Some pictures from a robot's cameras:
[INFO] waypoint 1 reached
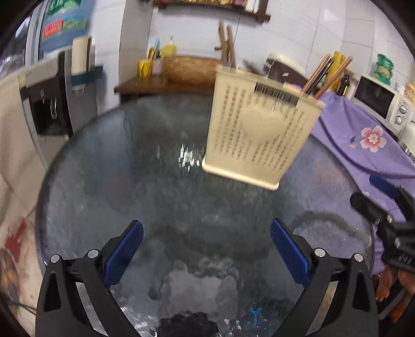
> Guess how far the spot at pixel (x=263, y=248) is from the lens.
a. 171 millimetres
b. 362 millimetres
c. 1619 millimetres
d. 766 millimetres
a
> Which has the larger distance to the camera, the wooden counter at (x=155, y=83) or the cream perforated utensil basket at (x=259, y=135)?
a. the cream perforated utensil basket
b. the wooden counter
b
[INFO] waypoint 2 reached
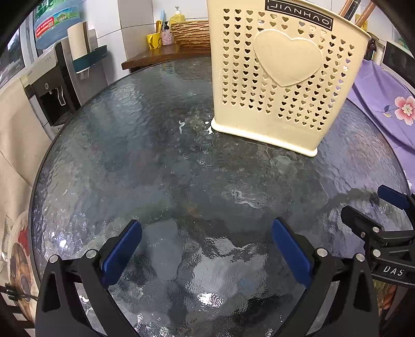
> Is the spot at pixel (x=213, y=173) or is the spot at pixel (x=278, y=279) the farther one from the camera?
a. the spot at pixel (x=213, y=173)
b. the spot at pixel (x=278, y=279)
a
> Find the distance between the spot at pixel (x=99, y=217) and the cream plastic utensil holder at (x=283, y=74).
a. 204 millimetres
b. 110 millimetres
a
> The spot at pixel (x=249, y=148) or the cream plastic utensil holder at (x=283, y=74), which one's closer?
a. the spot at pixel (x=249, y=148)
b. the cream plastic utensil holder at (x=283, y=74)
b
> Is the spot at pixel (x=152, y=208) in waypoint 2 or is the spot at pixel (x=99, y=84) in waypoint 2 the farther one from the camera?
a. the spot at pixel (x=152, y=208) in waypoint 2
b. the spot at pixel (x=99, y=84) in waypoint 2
b
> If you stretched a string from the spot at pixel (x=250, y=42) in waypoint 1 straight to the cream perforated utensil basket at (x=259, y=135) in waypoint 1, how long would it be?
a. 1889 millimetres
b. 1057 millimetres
b
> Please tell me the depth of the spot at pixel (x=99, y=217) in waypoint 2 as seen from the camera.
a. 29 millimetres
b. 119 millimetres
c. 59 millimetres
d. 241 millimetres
b
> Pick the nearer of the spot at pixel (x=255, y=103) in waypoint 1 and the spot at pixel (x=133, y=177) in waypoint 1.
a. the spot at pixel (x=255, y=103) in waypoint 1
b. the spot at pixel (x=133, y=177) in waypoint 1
a
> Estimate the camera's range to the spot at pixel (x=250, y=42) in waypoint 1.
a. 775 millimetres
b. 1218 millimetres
a
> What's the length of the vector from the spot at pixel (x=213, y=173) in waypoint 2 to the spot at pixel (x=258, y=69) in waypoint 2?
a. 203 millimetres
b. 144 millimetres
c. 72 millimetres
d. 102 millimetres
d
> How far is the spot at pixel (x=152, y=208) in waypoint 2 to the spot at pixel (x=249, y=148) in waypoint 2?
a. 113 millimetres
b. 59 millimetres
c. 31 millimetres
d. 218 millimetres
a
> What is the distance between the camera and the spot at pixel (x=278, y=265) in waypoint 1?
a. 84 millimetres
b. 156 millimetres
b
